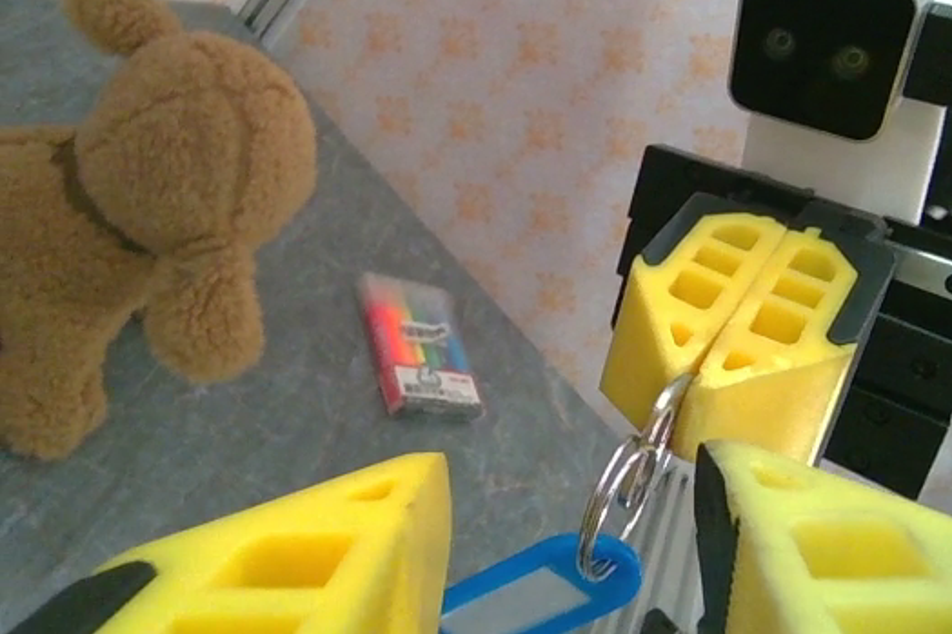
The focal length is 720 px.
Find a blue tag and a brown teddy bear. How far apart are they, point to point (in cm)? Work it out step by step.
Blue tag: pixel (529, 598), depth ~ 11.9 cm
Brown teddy bear: pixel (137, 208), depth ~ 33.4 cm
Offset across the image ~ 20.8 cm
Depth offset = 33.4 - 11.9 = 21.5 cm
Straight-line distance = sqrt(offset across the image**2 + depth offset**2) = sqrt(20.8**2 + 21.5**2) = 29.9 cm
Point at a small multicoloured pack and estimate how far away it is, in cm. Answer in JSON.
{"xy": [424, 371], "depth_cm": 60.3}
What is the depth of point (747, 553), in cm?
6.6
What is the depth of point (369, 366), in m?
0.587
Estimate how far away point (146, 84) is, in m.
0.333
